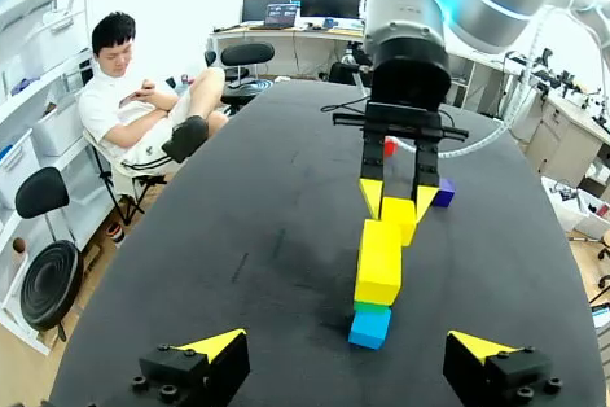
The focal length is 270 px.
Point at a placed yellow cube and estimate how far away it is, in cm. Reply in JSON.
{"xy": [380, 252], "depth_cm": 20.8}
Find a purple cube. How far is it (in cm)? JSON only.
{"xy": [443, 200], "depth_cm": 37.7}
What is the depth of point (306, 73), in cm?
262.9
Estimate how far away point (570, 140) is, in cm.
133.0
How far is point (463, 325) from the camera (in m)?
0.27
